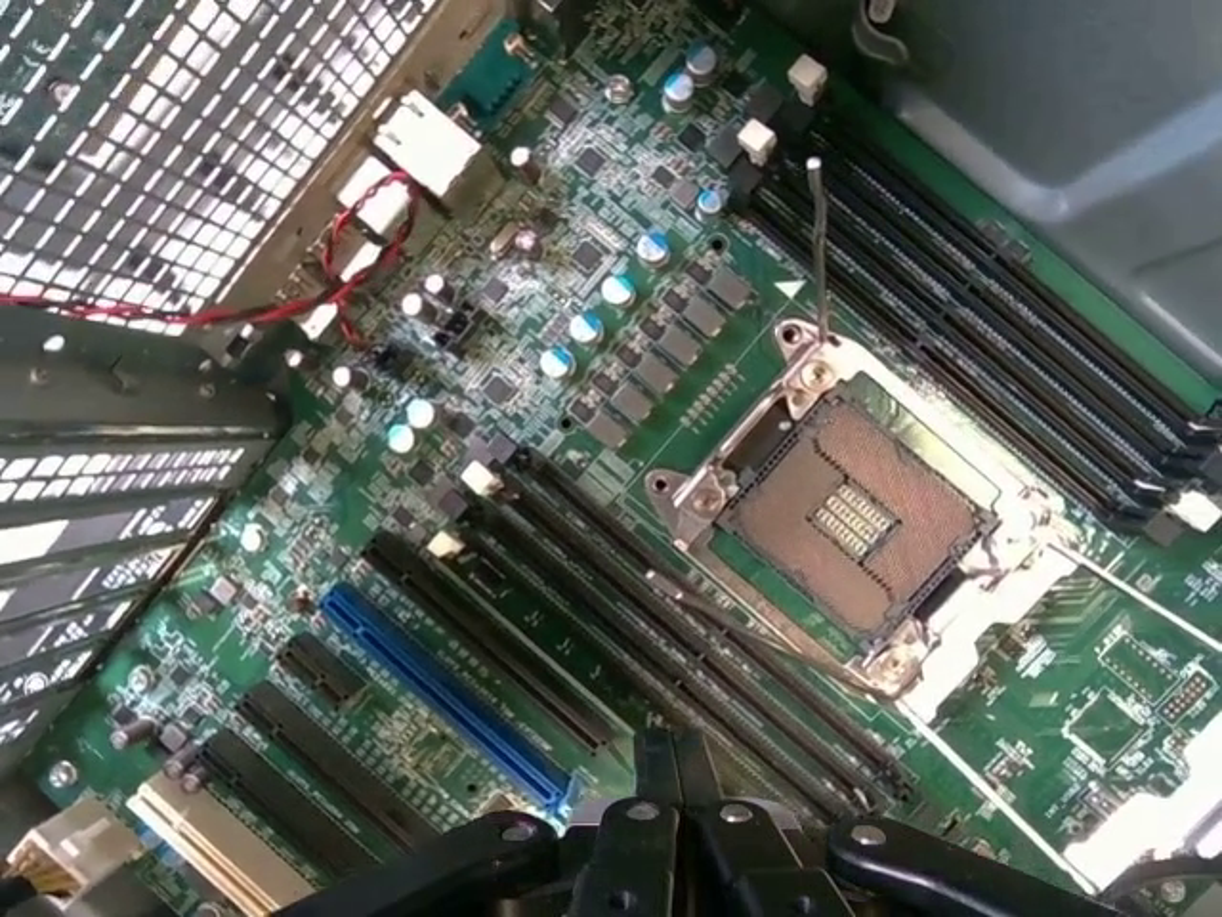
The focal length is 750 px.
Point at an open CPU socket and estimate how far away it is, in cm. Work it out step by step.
Position in the image: (850, 512)
Opposite edges: (799, 593), (956, 411)
Apparent size = sqrt((956 - 799)^2 + (593 - 411)^2) = 240 px
Real size: about 6.8 cm
Distance from the camera = focal length * real size / apparent size = 750 * 6.8 / 240 = 21.2 cm
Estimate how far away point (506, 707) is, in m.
0.23
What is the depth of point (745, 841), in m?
0.10
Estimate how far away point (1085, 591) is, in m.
0.21
